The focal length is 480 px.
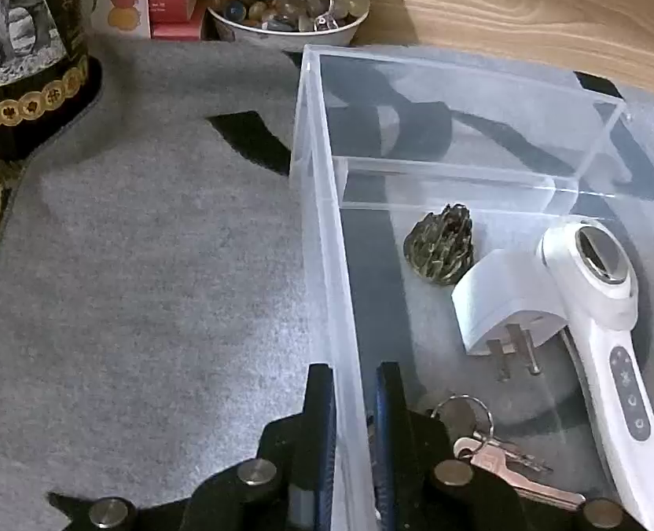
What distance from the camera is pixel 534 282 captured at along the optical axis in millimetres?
172

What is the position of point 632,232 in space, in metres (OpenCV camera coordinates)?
(0.147, -0.016, 0.200)

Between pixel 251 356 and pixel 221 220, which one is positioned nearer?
pixel 251 356

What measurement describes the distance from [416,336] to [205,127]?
152 mm

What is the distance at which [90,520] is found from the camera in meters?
0.064

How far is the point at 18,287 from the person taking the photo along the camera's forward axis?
0.587ft

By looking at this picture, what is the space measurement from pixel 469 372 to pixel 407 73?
0.409ft

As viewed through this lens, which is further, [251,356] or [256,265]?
[256,265]

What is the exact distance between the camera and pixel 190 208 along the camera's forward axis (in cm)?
21.5

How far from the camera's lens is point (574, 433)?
0.173 metres

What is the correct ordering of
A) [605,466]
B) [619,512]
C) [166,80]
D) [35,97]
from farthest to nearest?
1. [166,80]
2. [35,97]
3. [605,466]
4. [619,512]

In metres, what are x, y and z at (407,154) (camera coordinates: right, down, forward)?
(0.038, -0.053, 0.222)

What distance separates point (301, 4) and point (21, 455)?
27.3 cm

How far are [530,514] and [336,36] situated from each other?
0.272m

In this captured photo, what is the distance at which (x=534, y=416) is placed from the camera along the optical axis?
17.7 centimetres

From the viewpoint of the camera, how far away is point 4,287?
17.8 centimetres

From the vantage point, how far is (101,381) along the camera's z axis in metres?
0.164
